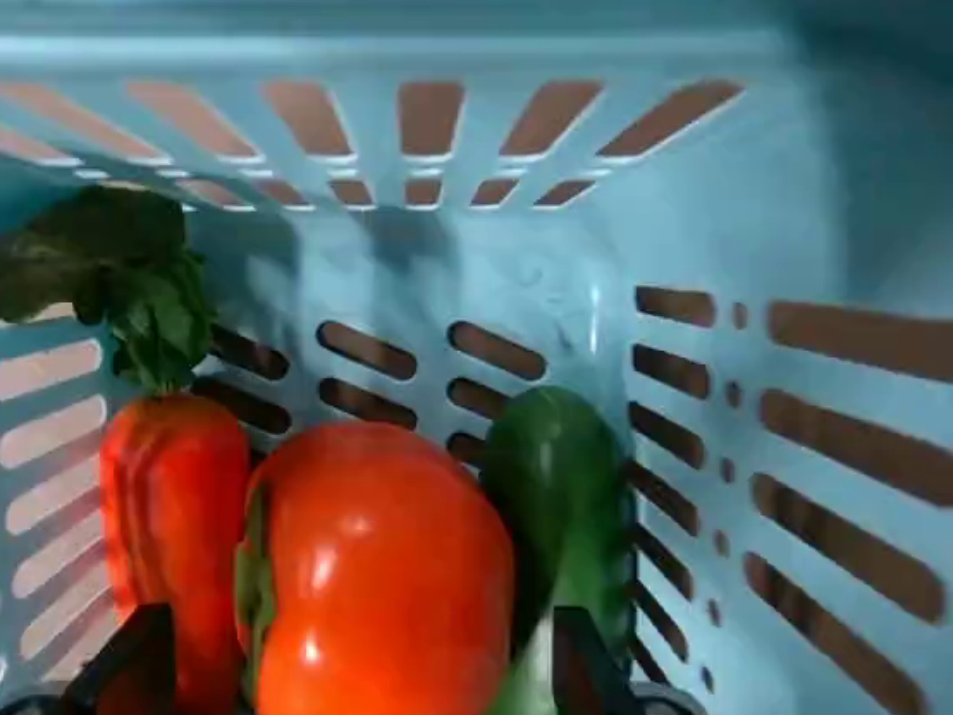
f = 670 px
Q1. Please check if the fingers are aligned to the green vegetable at column 554, row 569 within 3 centimetres.
A1. No.

Q2. right of the claw: the carrot at column 174, row 543?
A2. No.

Q3. How far must the fingertips go to be at the tomato at column 381, row 595 in centimetres? Round it. Write numbers in words.
A3. One centimetre.

